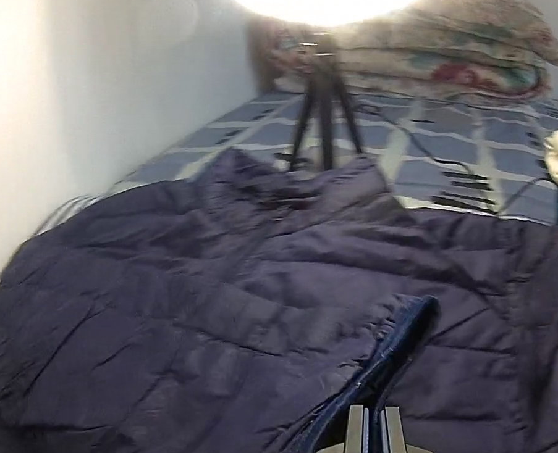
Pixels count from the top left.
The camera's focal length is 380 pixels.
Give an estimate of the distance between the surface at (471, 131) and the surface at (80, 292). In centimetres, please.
approx. 66.9 cm
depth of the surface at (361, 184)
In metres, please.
approx. 0.350 m
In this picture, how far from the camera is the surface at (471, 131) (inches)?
approx. 25.2 in
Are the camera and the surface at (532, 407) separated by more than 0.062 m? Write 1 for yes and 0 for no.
1
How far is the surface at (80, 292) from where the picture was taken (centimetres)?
approx. 31.4 cm
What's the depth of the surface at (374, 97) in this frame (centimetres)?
approx. 85.7 cm
